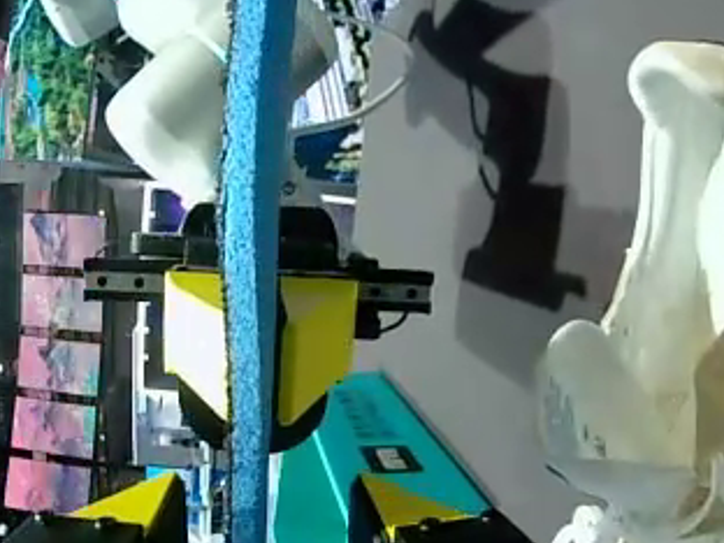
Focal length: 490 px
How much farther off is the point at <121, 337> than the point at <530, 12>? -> around 18.4 ft
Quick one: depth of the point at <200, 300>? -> around 0.3 ft
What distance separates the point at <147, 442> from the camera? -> around 19.5 ft
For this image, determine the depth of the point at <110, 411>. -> around 19.6 ft
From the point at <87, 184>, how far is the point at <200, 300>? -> around 22.6 ft
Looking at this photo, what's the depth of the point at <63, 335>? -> around 19.0 ft
